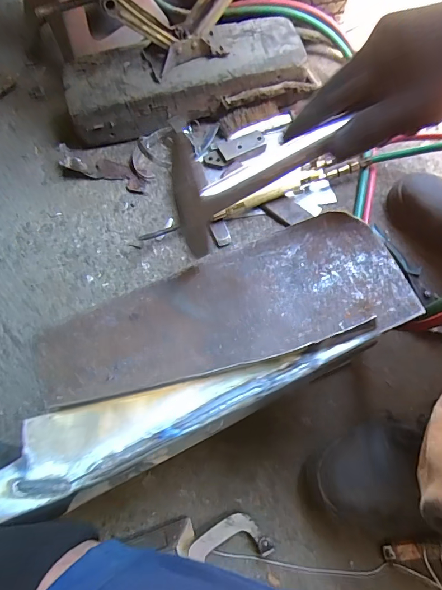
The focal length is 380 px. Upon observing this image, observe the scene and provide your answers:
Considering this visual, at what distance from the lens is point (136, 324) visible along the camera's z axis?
324 millimetres

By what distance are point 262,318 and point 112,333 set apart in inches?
5.11

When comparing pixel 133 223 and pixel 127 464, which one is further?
pixel 133 223

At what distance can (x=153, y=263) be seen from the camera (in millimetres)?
631

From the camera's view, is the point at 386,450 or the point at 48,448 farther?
the point at 386,450

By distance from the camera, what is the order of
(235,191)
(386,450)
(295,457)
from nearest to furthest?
(235,191), (386,450), (295,457)

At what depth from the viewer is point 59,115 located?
740 mm

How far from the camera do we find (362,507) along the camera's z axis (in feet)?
1.420

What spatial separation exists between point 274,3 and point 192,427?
2.514ft

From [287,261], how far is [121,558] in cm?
25.7

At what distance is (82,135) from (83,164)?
0.057 metres

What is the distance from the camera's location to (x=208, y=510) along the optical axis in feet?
1.633

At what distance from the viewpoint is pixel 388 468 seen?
0.442m

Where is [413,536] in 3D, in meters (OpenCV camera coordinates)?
(0.240, 0.301, 0.469)

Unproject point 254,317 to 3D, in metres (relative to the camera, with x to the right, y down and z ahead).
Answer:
(0.028, 0.019, 0.322)

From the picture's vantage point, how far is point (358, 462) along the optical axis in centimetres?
44.7

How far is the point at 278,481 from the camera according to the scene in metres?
0.506

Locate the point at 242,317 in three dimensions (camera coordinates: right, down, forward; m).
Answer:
(0.018, 0.019, 0.322)

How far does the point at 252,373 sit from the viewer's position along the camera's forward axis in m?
0.304

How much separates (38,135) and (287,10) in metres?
0.527

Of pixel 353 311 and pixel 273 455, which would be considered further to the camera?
pixel 273 455

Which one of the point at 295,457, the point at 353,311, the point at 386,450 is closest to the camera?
the point at 353,311

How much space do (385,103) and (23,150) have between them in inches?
27.03
